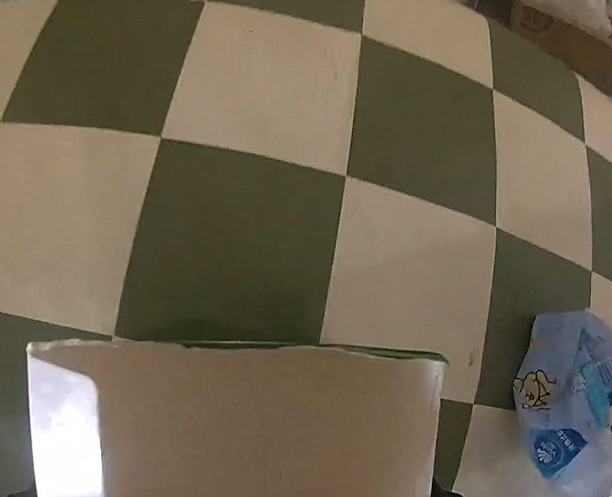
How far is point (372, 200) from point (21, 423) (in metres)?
0.160

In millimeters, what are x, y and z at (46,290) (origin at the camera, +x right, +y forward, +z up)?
(-91, 129, -12)

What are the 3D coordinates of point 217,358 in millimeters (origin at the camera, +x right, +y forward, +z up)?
(-16, 74, -20)

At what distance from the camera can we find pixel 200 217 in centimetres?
15.0

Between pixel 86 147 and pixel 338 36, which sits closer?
pixel 86 147

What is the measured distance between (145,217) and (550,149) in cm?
21.4

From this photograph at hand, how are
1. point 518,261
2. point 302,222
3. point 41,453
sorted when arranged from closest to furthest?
point 41,453, point 302,222, point 518,261

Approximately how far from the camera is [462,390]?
165 millimetres

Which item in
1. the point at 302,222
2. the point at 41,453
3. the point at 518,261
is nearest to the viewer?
the point at 41,453

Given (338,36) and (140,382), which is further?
(338,36)

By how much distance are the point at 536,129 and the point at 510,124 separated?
22 millimetres

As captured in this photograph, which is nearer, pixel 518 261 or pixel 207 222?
pixel 207 222

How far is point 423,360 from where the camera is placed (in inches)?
3.29

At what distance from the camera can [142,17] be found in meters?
0.165

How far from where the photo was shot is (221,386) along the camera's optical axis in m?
0.073

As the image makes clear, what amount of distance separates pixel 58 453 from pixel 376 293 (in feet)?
0.408

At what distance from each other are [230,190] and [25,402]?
0.109 m

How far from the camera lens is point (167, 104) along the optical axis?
0.157 meters

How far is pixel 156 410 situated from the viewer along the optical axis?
6.9 cm

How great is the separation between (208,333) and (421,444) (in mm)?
87

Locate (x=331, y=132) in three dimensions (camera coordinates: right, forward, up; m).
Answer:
(0.012, 0.172, 0.048)

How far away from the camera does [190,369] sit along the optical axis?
0.072m

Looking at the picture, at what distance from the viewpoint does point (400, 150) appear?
179 mm
